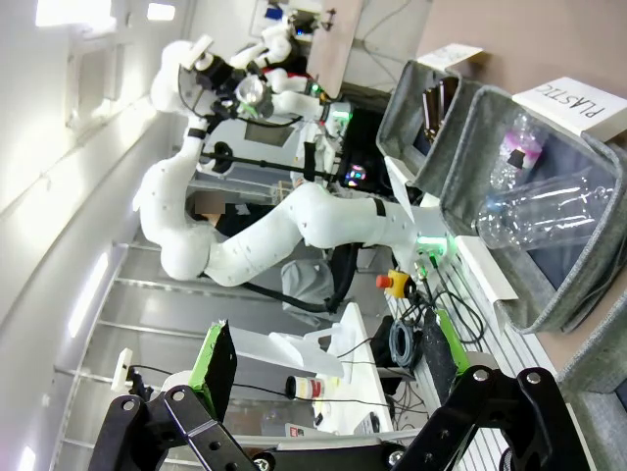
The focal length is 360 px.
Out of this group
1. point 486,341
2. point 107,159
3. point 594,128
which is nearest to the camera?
point 594,128

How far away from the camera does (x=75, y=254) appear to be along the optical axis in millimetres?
2396

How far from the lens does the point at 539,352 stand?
0.419 m

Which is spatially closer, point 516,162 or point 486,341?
point 516,162

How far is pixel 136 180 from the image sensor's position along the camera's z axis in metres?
3.487

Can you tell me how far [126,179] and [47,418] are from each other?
2378 mm

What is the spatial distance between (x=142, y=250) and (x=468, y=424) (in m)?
3.832

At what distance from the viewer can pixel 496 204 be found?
45.4 centimetres

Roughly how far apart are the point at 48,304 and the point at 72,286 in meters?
0.355

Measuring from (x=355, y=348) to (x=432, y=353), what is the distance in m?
0.939

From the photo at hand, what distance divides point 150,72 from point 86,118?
1.227 m

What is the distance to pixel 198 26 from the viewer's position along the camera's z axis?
3620 mm

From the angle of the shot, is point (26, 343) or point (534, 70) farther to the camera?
point (26, 343)

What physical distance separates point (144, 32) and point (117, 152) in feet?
3.779

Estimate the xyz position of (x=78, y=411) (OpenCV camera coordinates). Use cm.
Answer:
(-193.9, 137.3, 218.2)

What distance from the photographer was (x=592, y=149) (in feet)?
0.885

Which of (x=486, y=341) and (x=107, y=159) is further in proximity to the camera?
(x=107, y=159)

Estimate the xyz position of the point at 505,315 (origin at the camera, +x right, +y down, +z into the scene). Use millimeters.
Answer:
(211, 83, 359)

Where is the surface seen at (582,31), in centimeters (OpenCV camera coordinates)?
(35.2, -27.9, 31.6)

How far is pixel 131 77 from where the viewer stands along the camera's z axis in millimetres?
2675

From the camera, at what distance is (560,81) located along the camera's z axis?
1.088ft

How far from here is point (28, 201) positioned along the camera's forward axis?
64.54 inches

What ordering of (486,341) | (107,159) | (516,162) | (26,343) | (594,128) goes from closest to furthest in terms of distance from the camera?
(594,128) < (516,162) < (486,341) < (26,343) < (107,159)
